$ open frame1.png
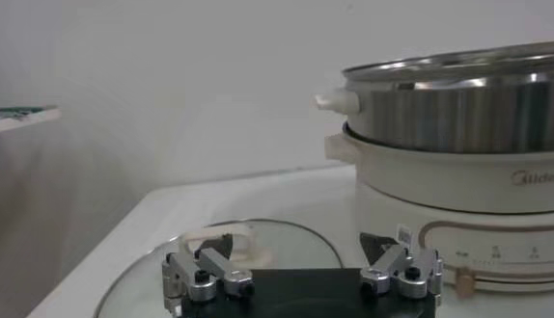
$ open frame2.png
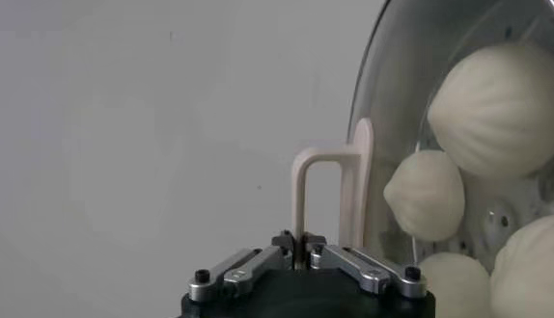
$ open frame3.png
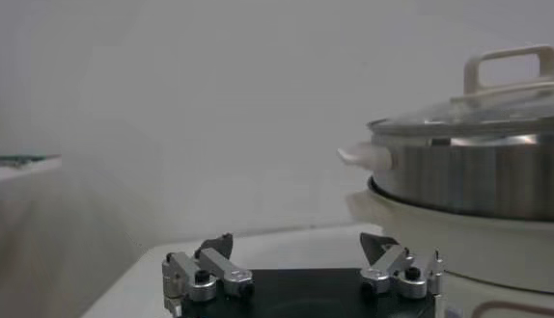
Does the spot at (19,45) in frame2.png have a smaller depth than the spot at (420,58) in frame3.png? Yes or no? Yes.
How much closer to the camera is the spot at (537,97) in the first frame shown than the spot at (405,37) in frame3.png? 371 millimeters.
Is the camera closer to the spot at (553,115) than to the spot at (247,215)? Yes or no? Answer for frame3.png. Yes.
